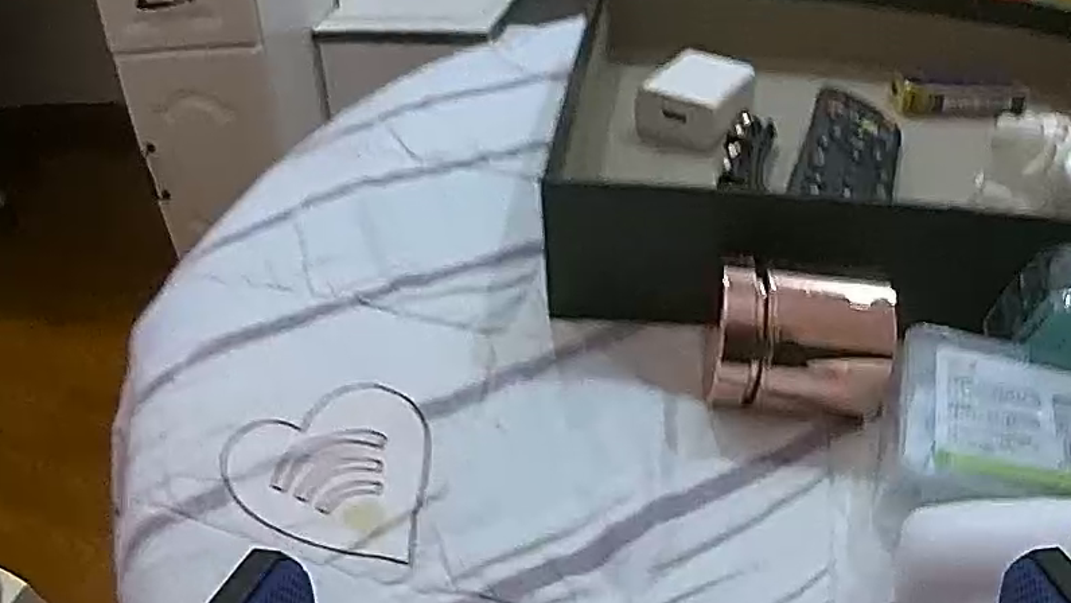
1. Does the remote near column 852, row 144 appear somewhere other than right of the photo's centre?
No.
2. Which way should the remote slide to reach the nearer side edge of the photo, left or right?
Right.
